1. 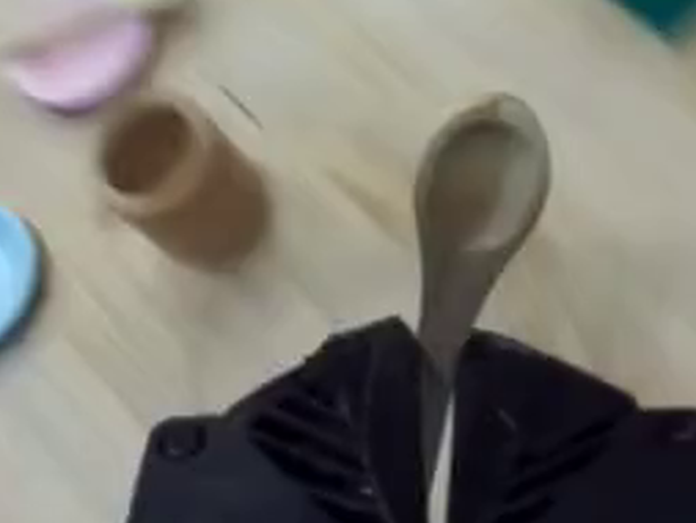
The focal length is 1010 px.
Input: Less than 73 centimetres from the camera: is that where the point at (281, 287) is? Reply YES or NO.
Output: YES
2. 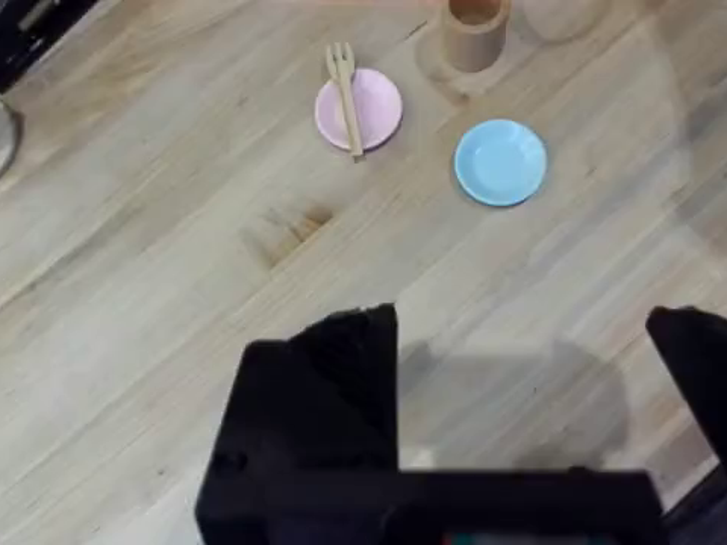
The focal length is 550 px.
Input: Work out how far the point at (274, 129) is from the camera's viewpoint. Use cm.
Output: 51.7
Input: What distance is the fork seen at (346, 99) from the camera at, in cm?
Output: 50.5
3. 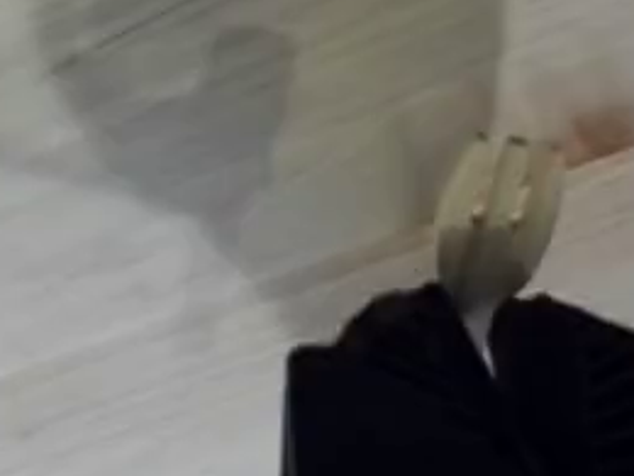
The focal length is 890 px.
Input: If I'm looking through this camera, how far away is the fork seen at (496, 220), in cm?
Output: 19.5
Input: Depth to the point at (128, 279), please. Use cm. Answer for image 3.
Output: 28.0
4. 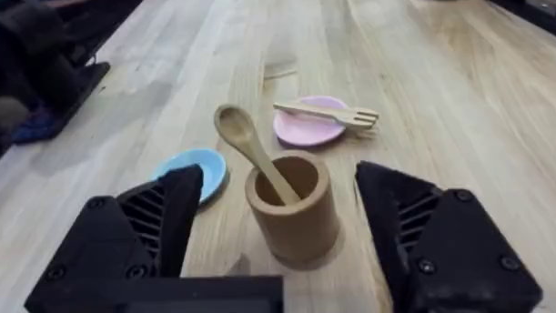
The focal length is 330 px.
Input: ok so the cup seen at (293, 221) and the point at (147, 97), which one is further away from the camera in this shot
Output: point at (147, 97)
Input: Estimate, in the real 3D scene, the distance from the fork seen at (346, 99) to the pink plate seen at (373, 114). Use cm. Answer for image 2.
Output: 2.8
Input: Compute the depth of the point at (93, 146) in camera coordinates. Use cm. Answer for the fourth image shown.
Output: 41.4
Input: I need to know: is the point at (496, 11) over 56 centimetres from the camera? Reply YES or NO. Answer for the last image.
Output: NO
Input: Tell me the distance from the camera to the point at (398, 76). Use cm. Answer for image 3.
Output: 26.2
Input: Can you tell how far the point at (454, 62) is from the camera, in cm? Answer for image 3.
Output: 26.3
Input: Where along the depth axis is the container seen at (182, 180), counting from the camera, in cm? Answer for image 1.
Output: 42.5
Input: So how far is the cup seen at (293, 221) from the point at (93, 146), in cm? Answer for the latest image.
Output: 32.2
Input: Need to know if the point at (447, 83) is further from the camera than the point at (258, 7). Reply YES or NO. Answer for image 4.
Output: NO
